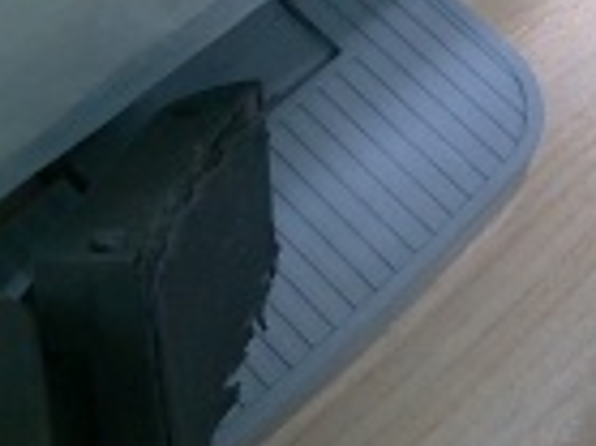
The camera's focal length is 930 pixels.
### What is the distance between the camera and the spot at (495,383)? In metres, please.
0.114

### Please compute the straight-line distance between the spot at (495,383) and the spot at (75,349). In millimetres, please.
58

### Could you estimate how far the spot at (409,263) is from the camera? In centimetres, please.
11.6

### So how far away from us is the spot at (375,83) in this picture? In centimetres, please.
12.3

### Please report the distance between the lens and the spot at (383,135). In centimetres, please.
12.1

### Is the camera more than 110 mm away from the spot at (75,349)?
No

